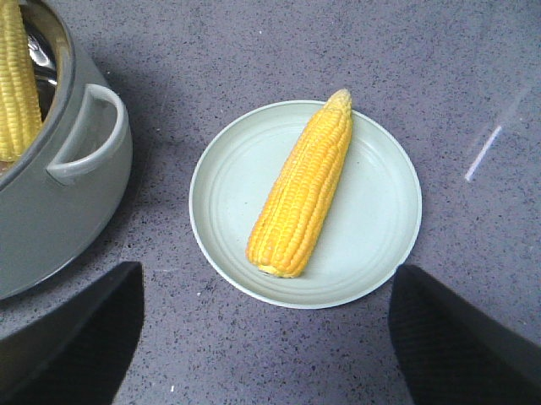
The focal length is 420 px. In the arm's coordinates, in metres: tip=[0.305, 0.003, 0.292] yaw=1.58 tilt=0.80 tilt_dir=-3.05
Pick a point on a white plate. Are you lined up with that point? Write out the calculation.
White plate: at (373, 223)
Going straight down, the gripper lands at: (289, 350)
Gap right in the picture: about 0.073 m
Gap up in the picture: about 0.102 m
Picture right, in the arm's axes = (cos(yaw), sin(yaw)) = (cos(1.58), sin(1.58)) = (-0.009, 1.000)
Picture up, in the arm's axes = (-sin(yaw), cos(yaw)) = (-1.000, -0.009)
Move = gap right * picture right + gap up * picture up = 0.073 * (-0.009, 1.000) + 0.102 * (-1.000, -0.009) = (-0.103, 0.072) m
Target = tip + move = (0.305, 0.003) + (-0.103, 0.072) = (0.202, 0.075) m
Distance to move = sqrt((-0.103)^2 + 0.072^2) = 0.126 m
Lined up (within 0.02 m)? 0.126 >= 0.02, so no
